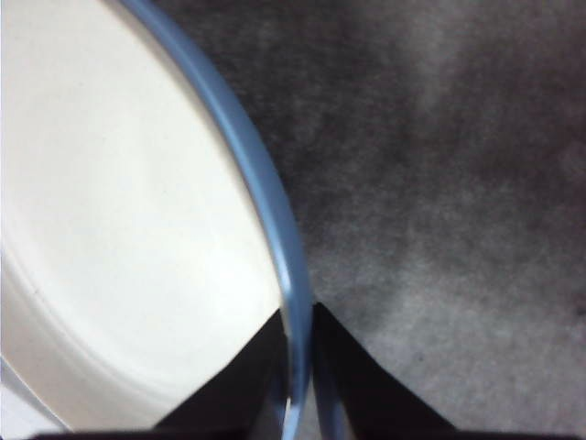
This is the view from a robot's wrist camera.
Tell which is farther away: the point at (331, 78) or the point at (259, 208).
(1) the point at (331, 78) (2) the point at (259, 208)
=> 1
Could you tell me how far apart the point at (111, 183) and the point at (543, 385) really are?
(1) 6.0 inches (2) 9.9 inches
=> 1
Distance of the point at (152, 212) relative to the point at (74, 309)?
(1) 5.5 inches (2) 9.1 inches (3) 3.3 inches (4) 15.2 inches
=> 3
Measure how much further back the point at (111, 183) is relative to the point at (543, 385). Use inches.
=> 1.0 inches
